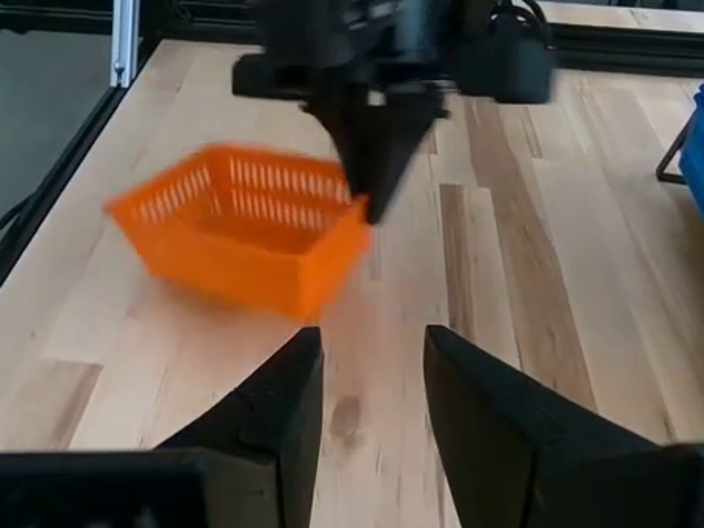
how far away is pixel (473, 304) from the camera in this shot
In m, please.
0.358m from the camera.
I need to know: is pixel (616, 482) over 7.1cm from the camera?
no
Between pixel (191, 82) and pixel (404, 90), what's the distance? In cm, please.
Close to 33.8cm.
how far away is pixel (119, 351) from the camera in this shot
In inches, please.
Somewhere near 12.3in.
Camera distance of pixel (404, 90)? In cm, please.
It's roughly 27.2cm from the lens.
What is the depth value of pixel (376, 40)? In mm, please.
It's about 229mm away.
